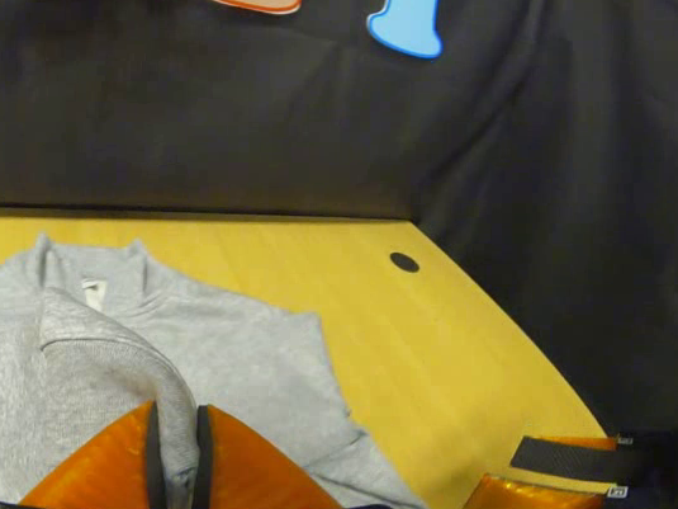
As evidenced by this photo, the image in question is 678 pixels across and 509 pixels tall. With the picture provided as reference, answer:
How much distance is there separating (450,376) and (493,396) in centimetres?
7.6

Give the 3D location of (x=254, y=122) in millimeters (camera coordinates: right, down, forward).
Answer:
(-97, -186, 473)

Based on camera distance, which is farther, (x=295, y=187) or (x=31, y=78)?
(x=295, y=187)

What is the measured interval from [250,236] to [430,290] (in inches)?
11.40

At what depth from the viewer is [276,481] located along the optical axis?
91 millimetres

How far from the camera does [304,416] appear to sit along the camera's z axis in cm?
31.2

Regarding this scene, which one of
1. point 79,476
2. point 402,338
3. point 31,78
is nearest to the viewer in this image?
point 79,476

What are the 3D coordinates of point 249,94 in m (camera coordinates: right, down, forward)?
(-0.096, -0.218, 0.445)

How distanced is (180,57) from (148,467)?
17.14 inches

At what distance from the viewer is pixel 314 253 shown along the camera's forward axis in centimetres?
57.4

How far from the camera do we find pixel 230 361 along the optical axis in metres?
0.34

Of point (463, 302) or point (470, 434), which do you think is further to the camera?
point (463, 302)

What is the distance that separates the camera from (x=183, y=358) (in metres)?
0.32

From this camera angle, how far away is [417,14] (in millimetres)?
487

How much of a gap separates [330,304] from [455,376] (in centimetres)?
19.3

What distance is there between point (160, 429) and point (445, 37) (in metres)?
0.65

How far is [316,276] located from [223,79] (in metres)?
0.30

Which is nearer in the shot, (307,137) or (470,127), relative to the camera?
(307,137)

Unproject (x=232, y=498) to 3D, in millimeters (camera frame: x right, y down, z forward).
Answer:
(-19, 68, 81)

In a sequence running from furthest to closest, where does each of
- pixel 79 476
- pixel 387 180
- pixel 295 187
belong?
pixel 387 180 > pixel 295 187 > pixel 79 476

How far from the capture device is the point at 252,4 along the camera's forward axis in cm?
37.3

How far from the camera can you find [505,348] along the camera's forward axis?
57.3 cm

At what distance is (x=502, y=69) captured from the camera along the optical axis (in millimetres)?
625
